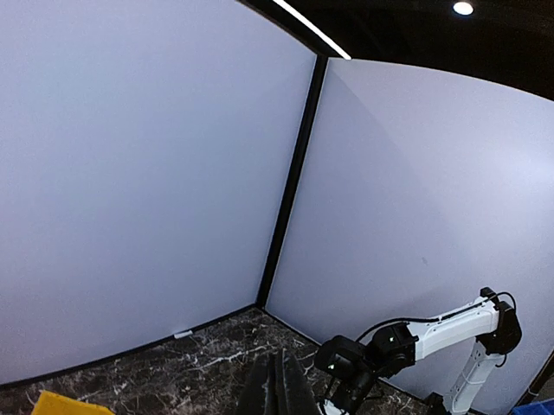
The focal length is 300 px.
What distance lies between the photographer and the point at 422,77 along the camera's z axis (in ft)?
2.43

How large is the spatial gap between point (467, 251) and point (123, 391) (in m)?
0.95

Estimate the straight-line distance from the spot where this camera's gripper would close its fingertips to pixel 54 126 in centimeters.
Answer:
53.9

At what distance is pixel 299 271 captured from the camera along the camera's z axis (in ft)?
3.44

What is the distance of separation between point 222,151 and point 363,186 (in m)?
0.44

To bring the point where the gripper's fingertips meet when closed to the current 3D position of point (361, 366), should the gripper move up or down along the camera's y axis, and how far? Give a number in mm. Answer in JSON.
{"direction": "down", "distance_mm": 221}

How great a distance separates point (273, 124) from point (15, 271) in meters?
0.78

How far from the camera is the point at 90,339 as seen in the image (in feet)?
1.95

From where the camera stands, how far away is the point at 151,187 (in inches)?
24.64

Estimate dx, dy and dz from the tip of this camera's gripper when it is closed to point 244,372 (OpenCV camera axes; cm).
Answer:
(-7.2, 39.4, 63.6)

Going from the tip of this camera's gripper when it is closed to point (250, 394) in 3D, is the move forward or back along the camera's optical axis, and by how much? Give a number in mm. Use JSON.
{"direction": "back", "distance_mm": 25}

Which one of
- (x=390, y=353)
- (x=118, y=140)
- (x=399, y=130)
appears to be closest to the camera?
(x=390, y=353)

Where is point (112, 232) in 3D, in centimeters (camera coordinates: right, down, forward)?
(-34.0, 5.1, 57.9)

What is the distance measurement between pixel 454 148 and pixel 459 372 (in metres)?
0.67

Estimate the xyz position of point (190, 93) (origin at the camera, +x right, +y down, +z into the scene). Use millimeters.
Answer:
(-180, -259, 619)

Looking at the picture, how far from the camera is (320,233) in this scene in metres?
0.99

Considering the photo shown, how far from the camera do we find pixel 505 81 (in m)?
2.25

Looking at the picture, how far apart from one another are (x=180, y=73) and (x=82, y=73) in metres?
0.22

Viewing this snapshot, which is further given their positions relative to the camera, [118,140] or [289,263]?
[289,263]

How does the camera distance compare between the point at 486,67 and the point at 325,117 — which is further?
the point at 486,67

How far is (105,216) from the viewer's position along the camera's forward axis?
0.56m

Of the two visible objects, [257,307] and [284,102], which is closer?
[284,102]

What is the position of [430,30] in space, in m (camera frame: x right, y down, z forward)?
(1.675, -1.854, 2.392)

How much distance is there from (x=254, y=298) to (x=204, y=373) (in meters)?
0.45

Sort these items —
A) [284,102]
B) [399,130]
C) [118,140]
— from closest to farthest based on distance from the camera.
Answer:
[118,140], [399,130], [284,102]

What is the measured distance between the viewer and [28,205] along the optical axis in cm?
41.6

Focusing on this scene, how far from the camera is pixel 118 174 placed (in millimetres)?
551
